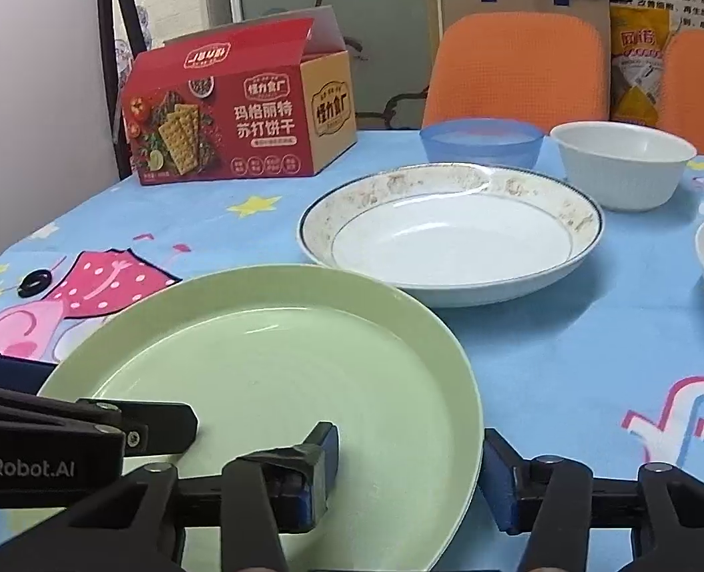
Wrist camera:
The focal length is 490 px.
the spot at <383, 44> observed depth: 55.8 inches
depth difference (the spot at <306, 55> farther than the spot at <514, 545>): 14.2 inches
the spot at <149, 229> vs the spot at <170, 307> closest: The spot at <170, 307>
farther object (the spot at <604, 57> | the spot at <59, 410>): The spot at <604, 57>
